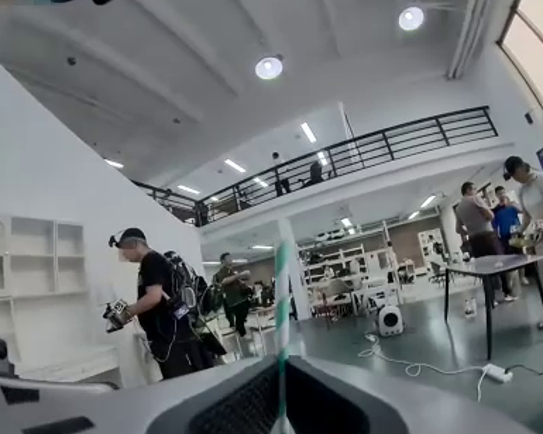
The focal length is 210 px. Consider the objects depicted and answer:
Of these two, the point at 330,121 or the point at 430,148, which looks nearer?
the point at 430,148

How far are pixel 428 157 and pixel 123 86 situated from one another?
24.157ft

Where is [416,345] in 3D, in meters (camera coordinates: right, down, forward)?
(1.577, 1.337, 1.723)

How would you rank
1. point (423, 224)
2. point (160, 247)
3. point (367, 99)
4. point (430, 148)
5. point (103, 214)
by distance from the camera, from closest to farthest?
point (103, 214), point (160, 247), point (430, 148), point (367, 99), point (423, 224)

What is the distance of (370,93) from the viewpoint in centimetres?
475.8

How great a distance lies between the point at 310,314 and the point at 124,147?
8.158 meters

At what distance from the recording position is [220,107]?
627.5 centimetres

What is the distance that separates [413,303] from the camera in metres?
3.423

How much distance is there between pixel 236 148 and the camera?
6570 millimetres

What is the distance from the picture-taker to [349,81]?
15.874ft

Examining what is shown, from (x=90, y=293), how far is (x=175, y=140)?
670.2cm

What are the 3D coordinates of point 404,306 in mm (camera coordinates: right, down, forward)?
(2570, 1652, 3414)

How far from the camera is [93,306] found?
62.48 inches

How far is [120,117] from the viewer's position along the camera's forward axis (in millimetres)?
5677

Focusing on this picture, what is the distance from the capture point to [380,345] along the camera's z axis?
2032 mm

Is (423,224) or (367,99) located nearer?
(367,99)

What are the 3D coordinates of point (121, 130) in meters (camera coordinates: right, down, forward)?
(-4.816, -2.969, 6.143)

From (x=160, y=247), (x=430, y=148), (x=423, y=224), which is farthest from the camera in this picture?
(x=423, y=224)

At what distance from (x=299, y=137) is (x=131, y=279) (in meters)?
6.504

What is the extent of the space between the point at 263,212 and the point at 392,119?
3966 mm

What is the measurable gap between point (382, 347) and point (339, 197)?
10.126 ft

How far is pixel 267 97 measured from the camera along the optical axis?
5678mm
